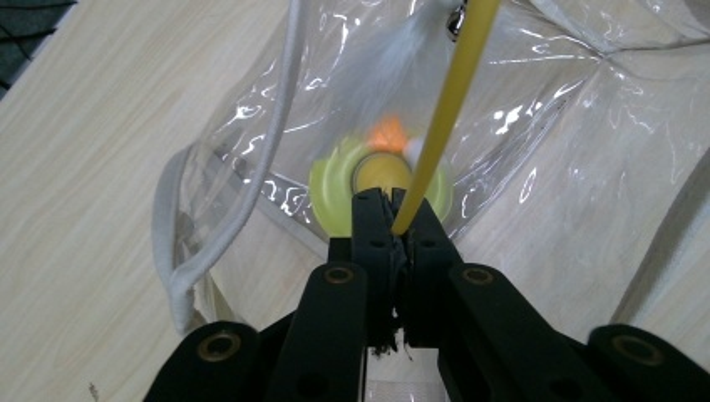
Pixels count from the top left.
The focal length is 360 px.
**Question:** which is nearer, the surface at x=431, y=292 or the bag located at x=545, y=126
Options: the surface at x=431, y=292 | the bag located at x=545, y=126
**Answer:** the surface at x=431, y=292

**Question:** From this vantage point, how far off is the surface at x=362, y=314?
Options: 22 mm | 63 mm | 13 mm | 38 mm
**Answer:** 63 mm

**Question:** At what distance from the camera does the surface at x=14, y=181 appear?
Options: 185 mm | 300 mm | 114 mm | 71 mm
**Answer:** 300 mm

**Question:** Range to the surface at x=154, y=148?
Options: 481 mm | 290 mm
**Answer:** 290 mm

